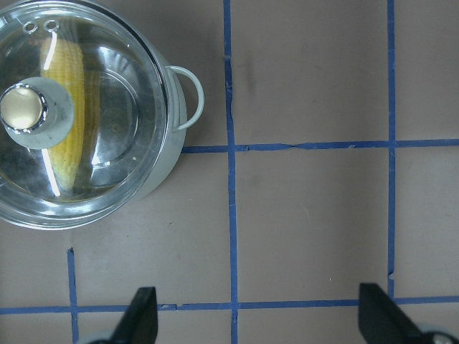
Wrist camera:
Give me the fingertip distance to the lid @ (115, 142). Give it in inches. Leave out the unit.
13.3
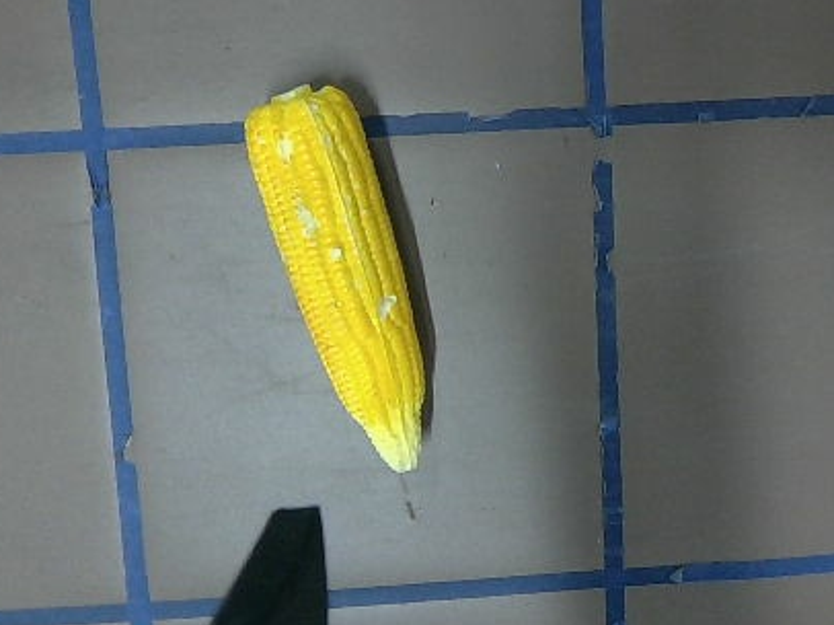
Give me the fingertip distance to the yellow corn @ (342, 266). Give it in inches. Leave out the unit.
10.8
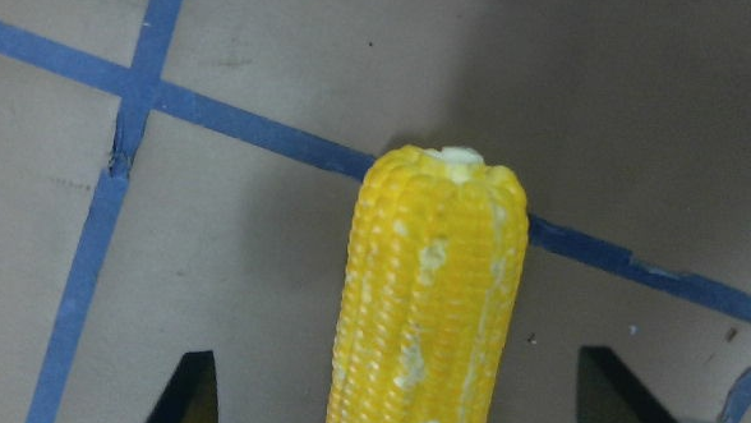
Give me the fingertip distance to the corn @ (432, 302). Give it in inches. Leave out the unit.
0.8
